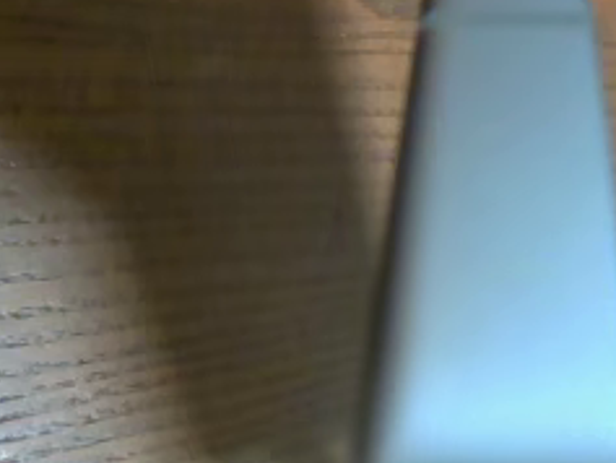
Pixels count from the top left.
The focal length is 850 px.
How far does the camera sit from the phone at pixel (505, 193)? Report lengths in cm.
5.2 cm

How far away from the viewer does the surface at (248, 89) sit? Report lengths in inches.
5.2 in

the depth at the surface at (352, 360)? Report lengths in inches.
6.4 in

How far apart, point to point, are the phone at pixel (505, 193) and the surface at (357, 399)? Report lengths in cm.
11.9 cm

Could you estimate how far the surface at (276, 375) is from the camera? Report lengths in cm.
15.4 cm

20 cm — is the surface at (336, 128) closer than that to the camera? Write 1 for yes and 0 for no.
1

